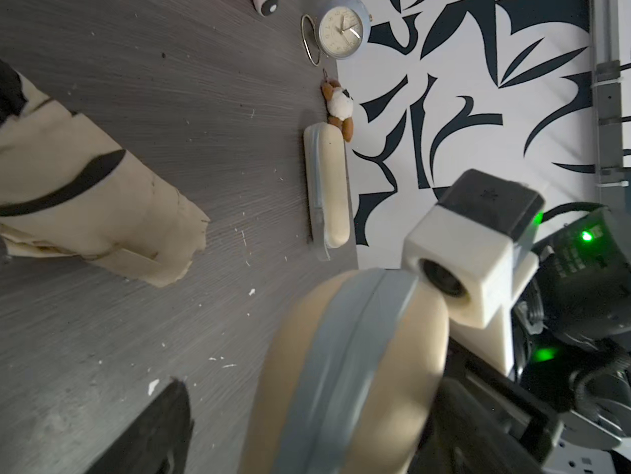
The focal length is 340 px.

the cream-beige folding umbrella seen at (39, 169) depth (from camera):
15cm
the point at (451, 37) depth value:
64cm
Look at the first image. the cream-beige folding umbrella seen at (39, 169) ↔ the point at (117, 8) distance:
16cm
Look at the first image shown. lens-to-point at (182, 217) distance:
23cm
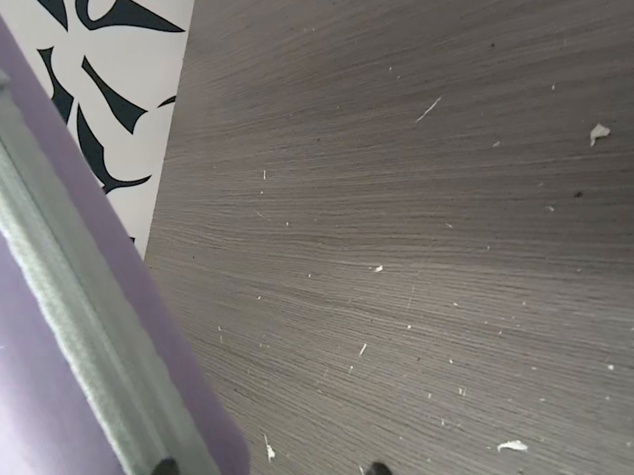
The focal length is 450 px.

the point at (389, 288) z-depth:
34cm
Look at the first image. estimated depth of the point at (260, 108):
41cm
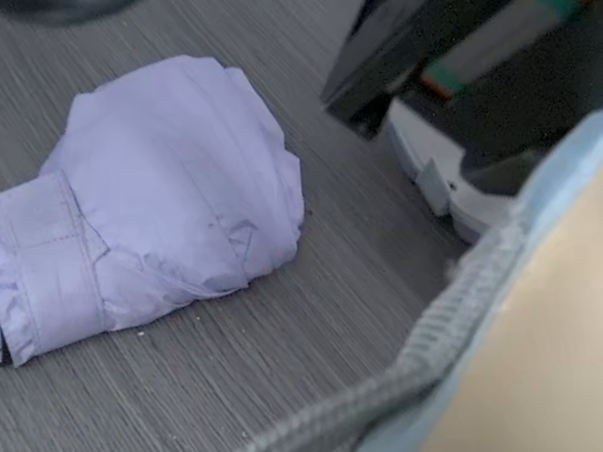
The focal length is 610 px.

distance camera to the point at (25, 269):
23cm
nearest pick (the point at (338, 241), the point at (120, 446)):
the point at (120, 446)
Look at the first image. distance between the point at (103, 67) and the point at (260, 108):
20cm
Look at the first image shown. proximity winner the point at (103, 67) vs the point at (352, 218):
the point at (103, 67)
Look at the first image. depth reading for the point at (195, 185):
30cm
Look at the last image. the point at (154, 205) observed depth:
25cm
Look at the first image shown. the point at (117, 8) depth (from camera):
23cm
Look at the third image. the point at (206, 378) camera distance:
26cm
